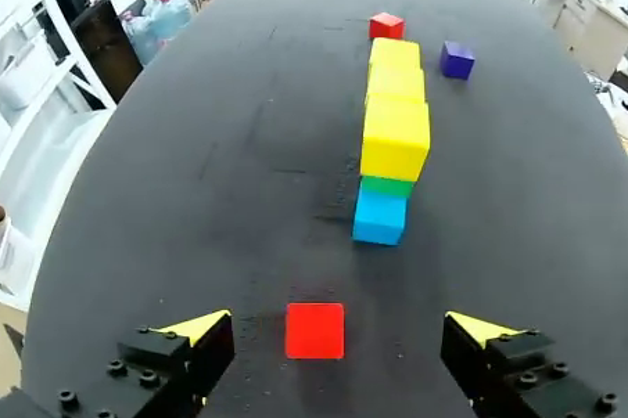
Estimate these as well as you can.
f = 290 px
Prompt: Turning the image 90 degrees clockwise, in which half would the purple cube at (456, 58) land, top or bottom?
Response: Bottom.

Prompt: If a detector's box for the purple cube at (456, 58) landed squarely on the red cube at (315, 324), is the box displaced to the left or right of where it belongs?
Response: Left.

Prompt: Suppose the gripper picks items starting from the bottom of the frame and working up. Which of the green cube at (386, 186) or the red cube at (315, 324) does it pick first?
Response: The red cube.

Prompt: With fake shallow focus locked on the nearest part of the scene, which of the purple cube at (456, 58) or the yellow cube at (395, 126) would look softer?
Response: The purple cube.

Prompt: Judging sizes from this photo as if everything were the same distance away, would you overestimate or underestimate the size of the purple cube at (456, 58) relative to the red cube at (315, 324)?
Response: Underestimate.

